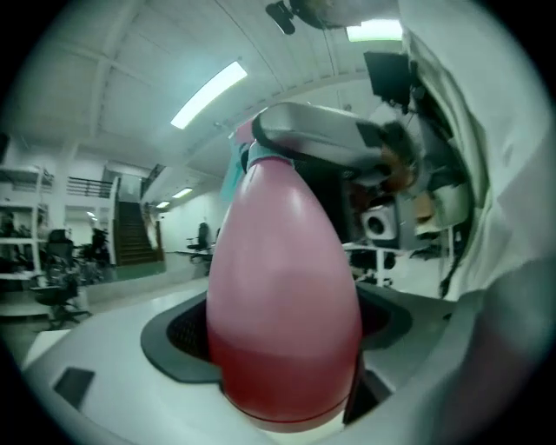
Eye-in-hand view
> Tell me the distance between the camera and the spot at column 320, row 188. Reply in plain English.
In camera coordinates, the spot at column 320, row 188 has a depth of 10.5 centimeters.
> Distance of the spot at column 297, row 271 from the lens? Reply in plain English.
The photo places the spot at column 297, row 271 at a depth of 5.0 centimeters.
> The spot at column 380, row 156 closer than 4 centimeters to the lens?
no
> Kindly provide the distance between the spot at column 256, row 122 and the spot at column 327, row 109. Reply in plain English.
The spot at column 327, row 109 lies at a distance from the spot at column 256, row 122 of about 4.6 centimeters.
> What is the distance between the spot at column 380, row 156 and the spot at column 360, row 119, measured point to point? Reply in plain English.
In the real scene, the spot at column 380, row 156 and the spot at column 360, row 119 are separated by 3.0 centimeters, point to point.
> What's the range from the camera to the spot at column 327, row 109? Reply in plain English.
In camera coordinates, the spot at column 327, row 109 has a depth of 6.5 centimeters.
